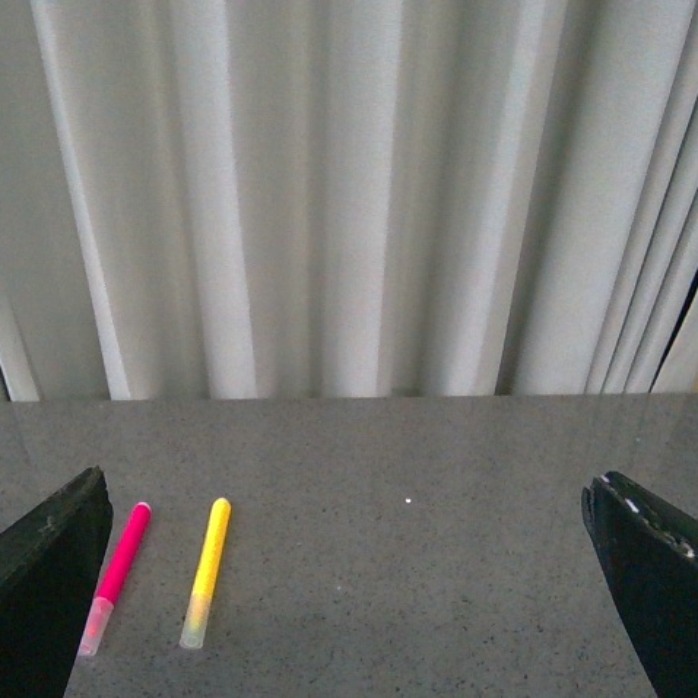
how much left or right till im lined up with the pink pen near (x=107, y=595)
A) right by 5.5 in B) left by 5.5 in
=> B) left by 5.5 in
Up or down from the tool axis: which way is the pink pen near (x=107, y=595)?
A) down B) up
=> A) down
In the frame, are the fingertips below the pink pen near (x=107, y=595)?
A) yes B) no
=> B) no
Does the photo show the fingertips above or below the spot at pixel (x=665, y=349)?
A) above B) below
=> B) below
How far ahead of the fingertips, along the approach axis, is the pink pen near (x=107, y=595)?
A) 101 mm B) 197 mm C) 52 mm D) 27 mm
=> B) 197 mm
